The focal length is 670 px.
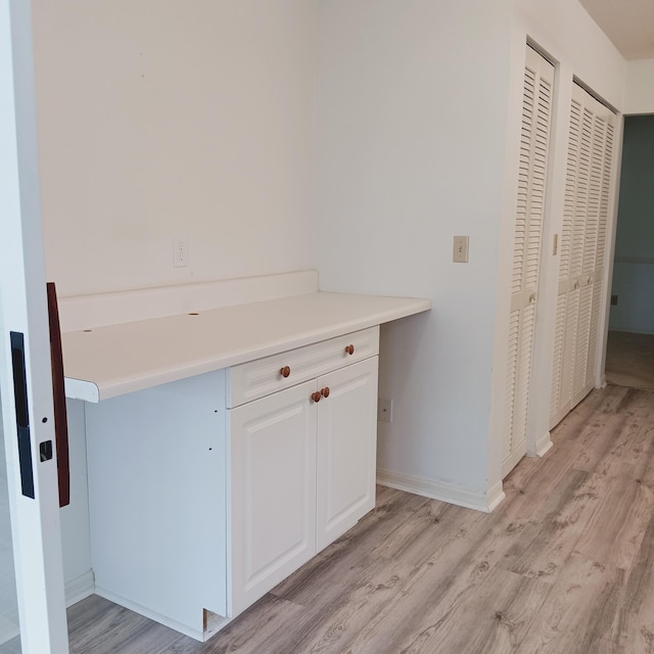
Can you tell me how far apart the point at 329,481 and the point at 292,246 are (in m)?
1.10

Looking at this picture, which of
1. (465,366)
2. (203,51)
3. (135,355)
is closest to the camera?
(135,355)

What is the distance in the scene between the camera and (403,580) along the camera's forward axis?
7.31 feet

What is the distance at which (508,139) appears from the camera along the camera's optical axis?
2.56 m

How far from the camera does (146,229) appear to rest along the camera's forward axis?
7.14ft

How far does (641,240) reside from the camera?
6.98 metres

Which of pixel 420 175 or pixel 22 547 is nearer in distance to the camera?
pixel 22 547

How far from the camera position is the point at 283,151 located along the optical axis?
2805 mm

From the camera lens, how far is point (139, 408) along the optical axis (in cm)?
191

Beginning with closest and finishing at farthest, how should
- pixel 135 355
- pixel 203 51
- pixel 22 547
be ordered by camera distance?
pixel 22 547 → pixel 135 355 → pixel 203 51

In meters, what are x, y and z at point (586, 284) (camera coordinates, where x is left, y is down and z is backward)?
(-1.63, -0.27, -4.19)

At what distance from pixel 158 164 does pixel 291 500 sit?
1175 millimetres

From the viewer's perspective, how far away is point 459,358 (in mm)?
2770

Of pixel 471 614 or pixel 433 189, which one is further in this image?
pixel 433 189

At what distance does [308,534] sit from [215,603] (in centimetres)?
43

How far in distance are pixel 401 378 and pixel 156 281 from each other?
1198 mm

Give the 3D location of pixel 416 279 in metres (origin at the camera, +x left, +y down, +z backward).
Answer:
(-0.38, -0.20, -2.82)

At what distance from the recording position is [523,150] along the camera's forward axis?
2850mm

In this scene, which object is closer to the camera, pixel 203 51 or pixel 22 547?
pixel 22 547

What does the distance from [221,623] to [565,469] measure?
6.37 ft

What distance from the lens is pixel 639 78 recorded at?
4.42 meters

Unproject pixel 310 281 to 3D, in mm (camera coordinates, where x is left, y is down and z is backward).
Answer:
(77, -207, -3021)

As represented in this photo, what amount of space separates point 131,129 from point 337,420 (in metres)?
1.16
